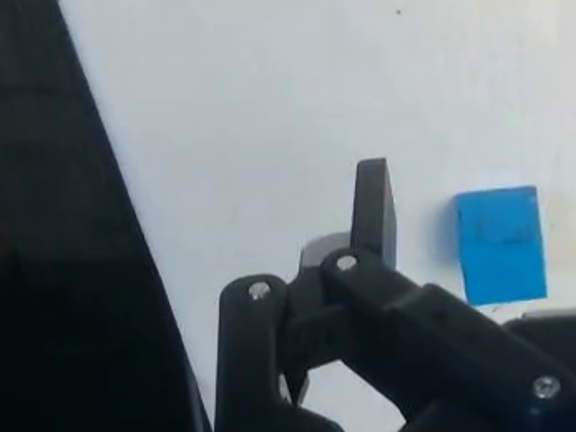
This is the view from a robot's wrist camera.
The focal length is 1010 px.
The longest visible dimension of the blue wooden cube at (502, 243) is 7 centimeters.
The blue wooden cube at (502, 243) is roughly 5 centimeters across.
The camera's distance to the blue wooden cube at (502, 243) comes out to 59 centimeters.
